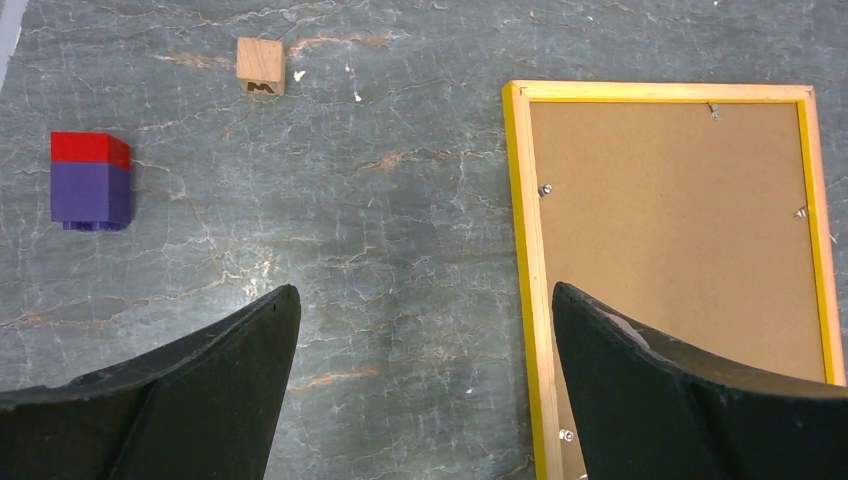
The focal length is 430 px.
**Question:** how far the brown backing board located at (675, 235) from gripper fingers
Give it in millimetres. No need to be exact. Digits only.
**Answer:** 353

